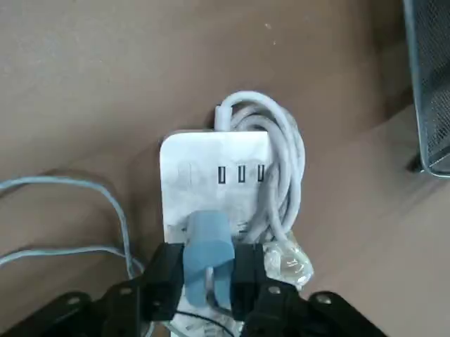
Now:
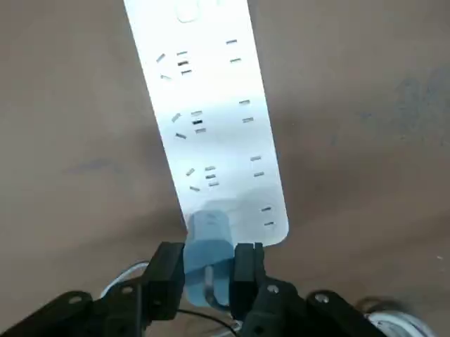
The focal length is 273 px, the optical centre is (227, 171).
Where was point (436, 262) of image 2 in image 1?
[265, 32]
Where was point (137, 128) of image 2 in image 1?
out of view
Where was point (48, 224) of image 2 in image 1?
out of view
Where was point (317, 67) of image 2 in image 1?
out of view
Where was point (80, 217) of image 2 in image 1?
out of view
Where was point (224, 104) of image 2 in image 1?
out of view
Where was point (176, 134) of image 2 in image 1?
out of view
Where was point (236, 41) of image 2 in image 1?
out of view
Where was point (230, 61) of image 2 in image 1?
out of view
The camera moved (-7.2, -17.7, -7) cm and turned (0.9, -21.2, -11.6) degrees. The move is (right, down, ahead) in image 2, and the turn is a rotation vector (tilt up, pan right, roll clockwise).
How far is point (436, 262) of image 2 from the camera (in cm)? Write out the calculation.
Same point in image 1: (265, 32)
Lens distortion: small
Corrected for the turn = (265, 32) rotated by (-0.9, 21.2, 11.6) degrees = (411, 39)
Shift in y = 39 − 262 = -223 px
Pixels from centre = 39 − 171 = -132 px
Depth = (focal length × move down − pixels from centre × move ahead) ÷ shift = (273 × (-17.7) − (-132) × (-7)) ÷ (-223) = (-4832.1 − 924) ÷ (-223) = -5756.1 ÷ (-223) = 25.8 cm
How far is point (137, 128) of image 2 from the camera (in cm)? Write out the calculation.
Same point in image 1: out of view, so can't triangulate
Depth by eye ≈ 22.0 cm
